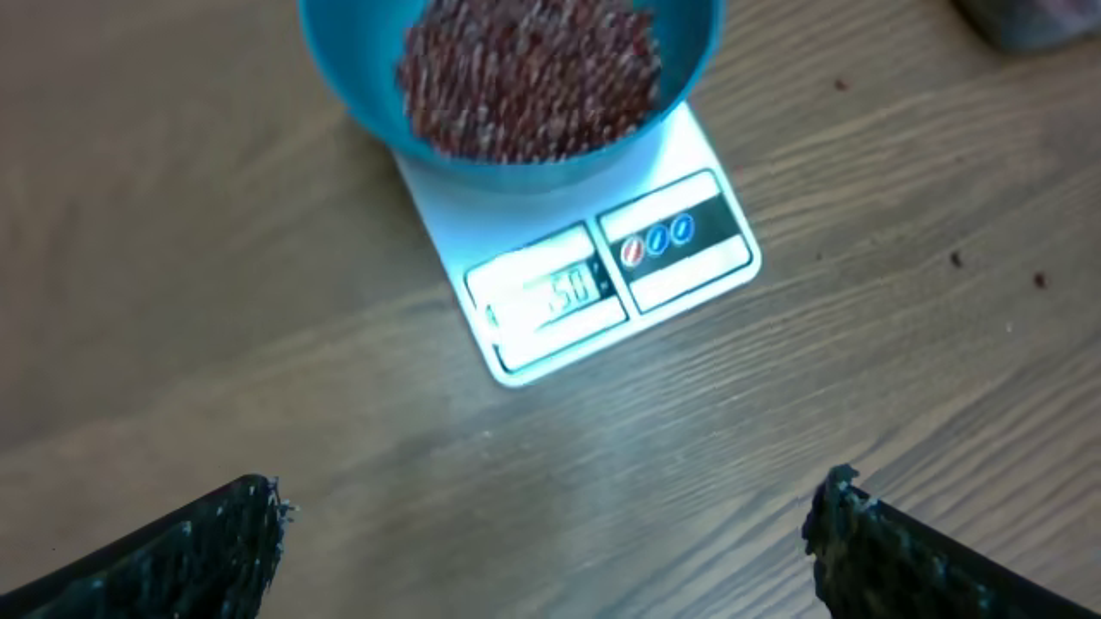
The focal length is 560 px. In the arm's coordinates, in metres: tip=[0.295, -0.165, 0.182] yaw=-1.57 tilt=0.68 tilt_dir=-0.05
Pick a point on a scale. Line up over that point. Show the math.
Scale: at (690, 241)
Spot straight below the gripper: (534, 463)
Gap right in the image ≈ 0.079 m
Gap up in the image ≈ 0.112 m
Image right, in the arm's axes = (cos(yaw), sin(yaw)) = (cos(-1.57), sin(-1.57)) = (0.001, -1.000)
Image up, in the arm's axes = (-sin(yaw), cos(yaw)) = (1.000, 0.001)
Move = gap right · image right + gap up · image up = 0.079 · (0.001, -1.000) + 0.112 · (1.000, 0.001) = (0.112, -0.079) m
New position = tip + move = (0.295, -0.165) + (0.112, -0.079) = (0.407, -0.244) m
Length of the move = √(0.112² + (-0.079)²) = 0.137 m
Lined up already (within 0.02 m)? 0.137 ≥ 0.02, so no
